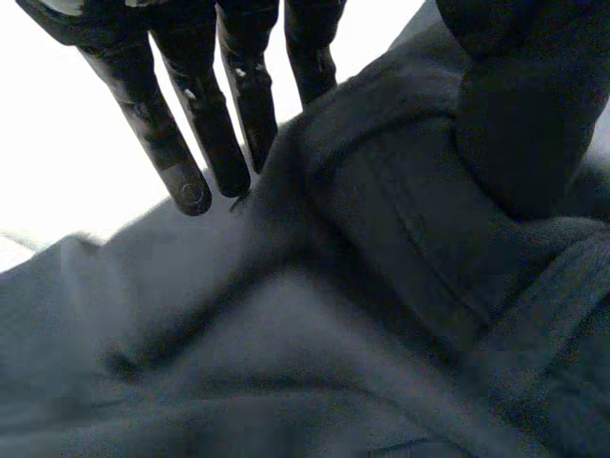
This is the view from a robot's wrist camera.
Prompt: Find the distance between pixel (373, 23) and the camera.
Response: Around 21.1 inches.

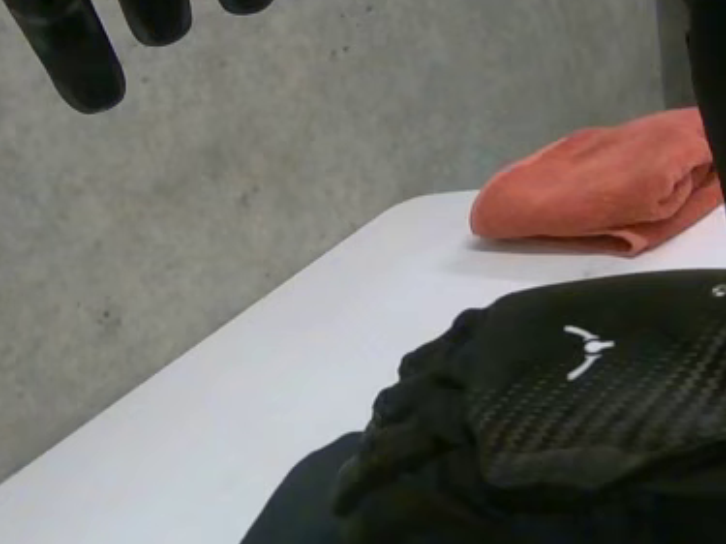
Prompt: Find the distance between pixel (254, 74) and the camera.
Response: Around 33.8 inches.

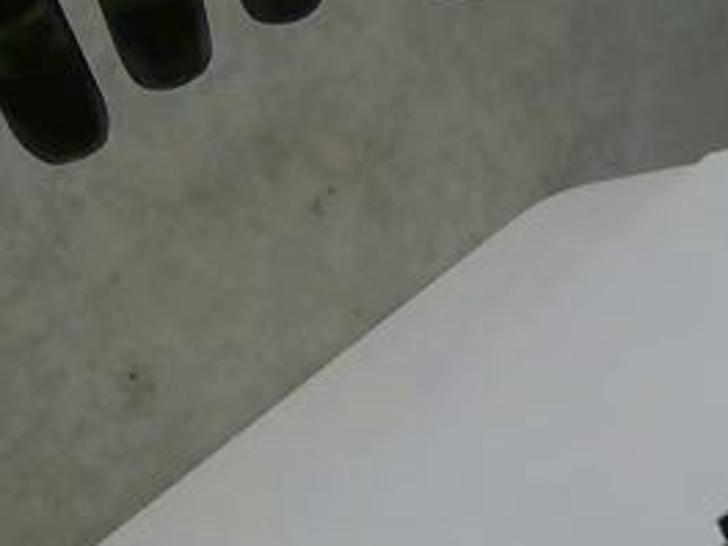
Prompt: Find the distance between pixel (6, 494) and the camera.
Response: Around 27.2 inches.

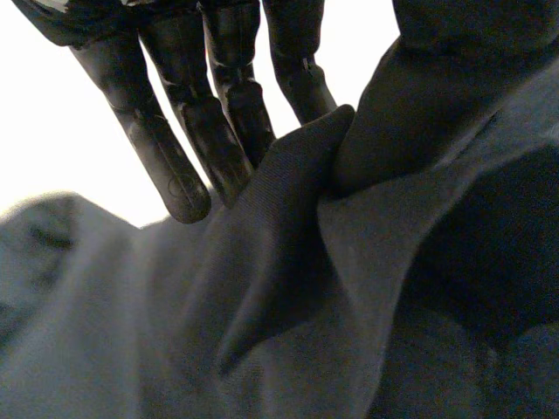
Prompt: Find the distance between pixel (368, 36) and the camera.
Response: Around 29.1 inches.

